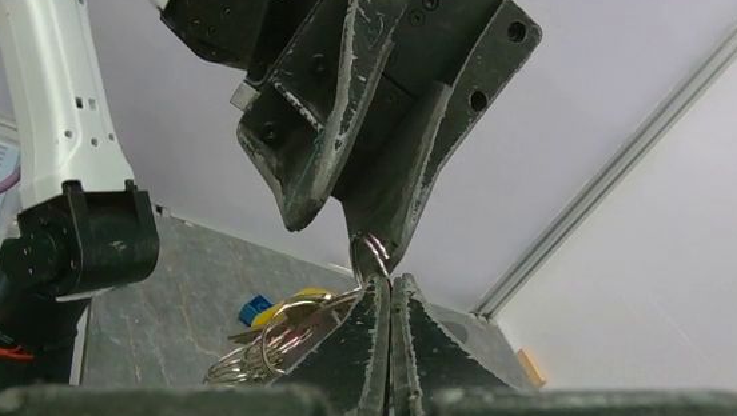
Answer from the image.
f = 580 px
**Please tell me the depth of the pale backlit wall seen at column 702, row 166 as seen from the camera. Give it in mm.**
Its depth is about 873 mm.

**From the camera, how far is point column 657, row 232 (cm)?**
89.4 cm or so.

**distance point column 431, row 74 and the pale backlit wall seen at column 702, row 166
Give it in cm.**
About 82.5 cm apart.

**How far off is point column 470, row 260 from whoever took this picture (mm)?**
I'd say 1028 mm.

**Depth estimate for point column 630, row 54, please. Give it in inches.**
Close to 33.9 in.

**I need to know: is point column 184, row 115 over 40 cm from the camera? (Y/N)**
Y

